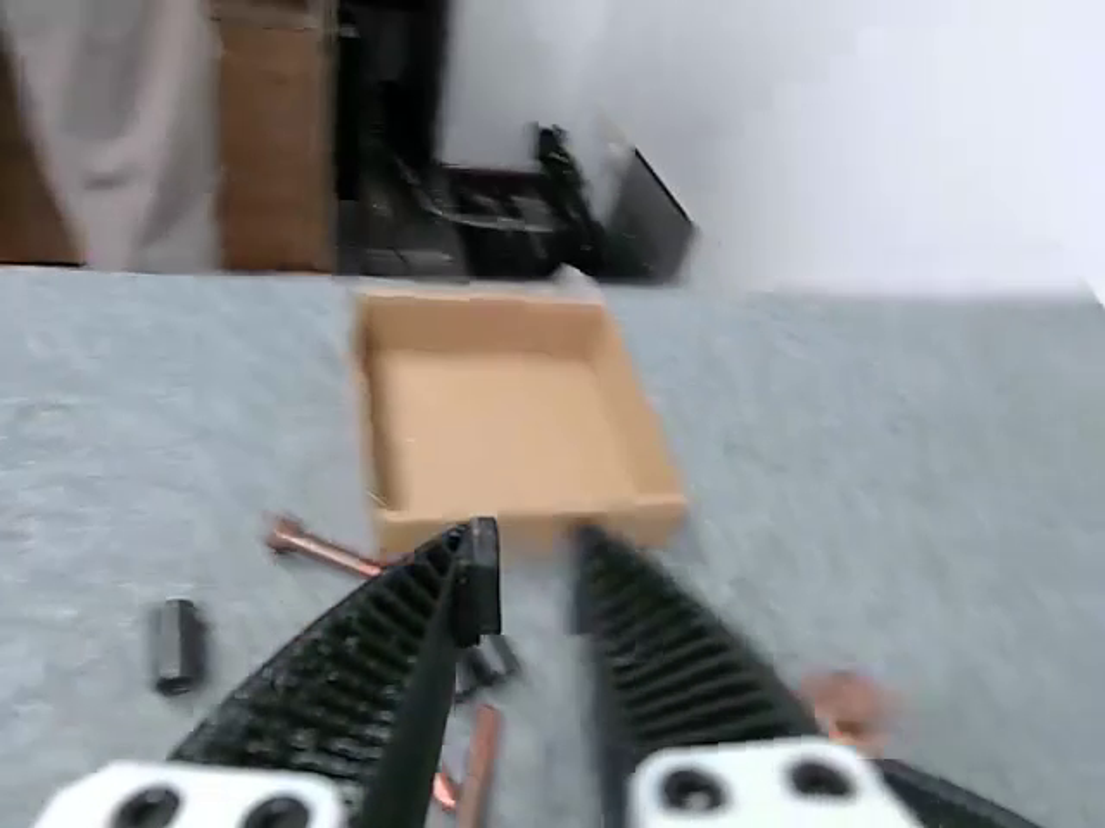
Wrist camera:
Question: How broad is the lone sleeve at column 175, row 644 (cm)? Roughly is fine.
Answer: ~2 centimeters.

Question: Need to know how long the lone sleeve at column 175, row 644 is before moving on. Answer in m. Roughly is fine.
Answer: ~0.04 meters.

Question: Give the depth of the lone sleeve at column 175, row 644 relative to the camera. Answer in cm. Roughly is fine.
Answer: ~33 centimeters.

